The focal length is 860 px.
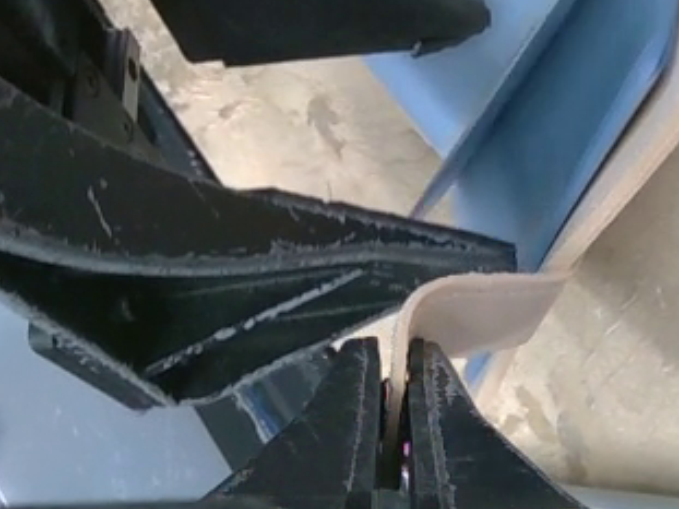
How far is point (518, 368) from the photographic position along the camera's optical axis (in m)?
0.255

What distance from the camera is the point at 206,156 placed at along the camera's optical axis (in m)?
0.360

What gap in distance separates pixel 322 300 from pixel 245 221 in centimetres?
3.9

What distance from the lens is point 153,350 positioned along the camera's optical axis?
168 mm

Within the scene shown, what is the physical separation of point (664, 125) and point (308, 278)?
0.076 m

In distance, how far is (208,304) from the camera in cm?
16.8

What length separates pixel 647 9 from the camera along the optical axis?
0.178 m

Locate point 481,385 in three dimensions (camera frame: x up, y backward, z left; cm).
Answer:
(-4.0, -26.3, -4.4)

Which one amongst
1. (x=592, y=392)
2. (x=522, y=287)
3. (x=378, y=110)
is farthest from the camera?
(x=378, y=110)

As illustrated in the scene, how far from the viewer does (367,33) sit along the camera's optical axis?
210 millimetres

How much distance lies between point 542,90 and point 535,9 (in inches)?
0.76

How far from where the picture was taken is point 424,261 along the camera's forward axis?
16.5 centimetres

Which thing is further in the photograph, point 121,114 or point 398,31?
point 398,31

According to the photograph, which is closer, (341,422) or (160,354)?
(341,422)

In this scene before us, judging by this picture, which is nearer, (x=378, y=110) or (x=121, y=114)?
(x=121, y=114)

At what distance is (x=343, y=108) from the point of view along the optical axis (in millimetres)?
283

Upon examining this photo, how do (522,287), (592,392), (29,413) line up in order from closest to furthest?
(522,287) → (592,392) → (29,413)

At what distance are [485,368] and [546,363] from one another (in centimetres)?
2.2

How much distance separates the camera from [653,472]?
0.742 feet

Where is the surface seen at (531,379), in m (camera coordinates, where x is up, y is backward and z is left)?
(-0.037, -0.252, -0.057)

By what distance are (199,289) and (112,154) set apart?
0.045 metres

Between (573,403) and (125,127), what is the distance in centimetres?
14.3

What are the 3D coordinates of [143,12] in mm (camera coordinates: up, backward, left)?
(101, -364, 81)
